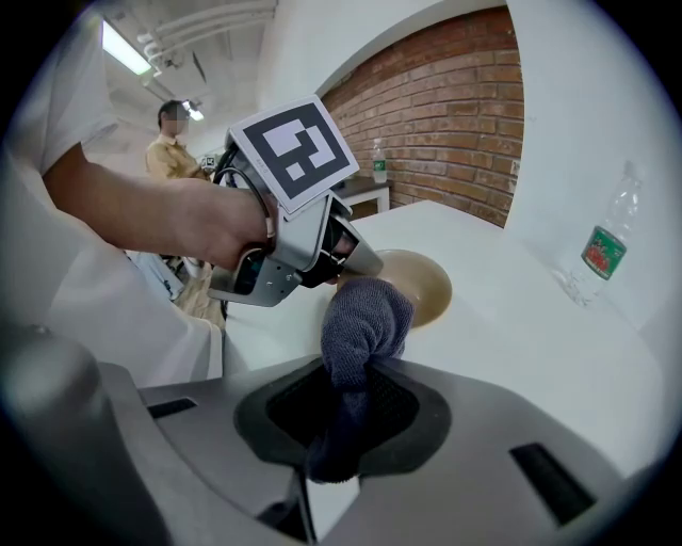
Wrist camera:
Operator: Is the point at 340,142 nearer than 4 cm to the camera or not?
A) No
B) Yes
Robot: A
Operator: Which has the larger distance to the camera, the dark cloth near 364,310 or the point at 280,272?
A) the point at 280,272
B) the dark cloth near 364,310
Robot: A
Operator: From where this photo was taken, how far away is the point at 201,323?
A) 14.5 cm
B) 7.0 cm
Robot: A
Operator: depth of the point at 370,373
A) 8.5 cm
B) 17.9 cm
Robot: A
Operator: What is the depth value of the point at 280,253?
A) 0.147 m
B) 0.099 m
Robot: B
